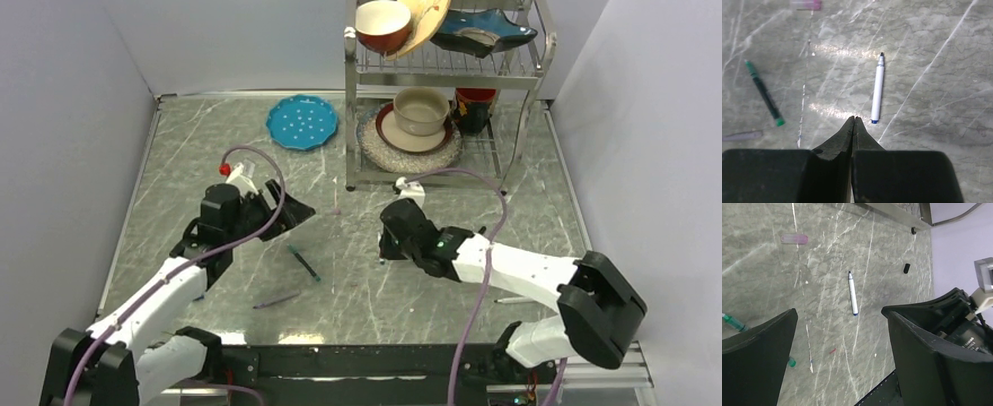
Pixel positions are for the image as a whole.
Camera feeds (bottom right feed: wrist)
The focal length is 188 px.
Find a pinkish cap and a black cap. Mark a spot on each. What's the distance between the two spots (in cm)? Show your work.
Pinkish cap: at (793, 239), depth: about 26.0 cm
Black cap: at (907, 268), depth: about 53.4 cm
Gap in the image plane: about 24.2 cm
Depth gap = 53.4 - 26.0 = 27.4 cm
Straight-line distance = sqrt(gap in the image plane^2 + depth gap^2) = sqrt(24.2^2 + 27.4^2) = 36.6 cm
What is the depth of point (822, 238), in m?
0.311
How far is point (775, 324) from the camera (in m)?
0.108
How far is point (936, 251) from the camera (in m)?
0.747
